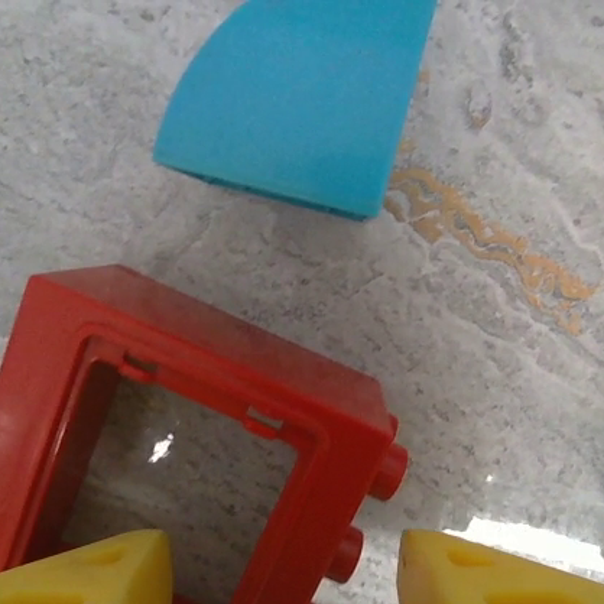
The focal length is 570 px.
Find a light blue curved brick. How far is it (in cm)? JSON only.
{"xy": [298, 96], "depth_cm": 7.2}
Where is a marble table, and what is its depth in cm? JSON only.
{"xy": [559, 174], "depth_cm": 9.9}
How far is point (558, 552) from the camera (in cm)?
11.3
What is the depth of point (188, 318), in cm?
9.4
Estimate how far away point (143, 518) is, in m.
0.122
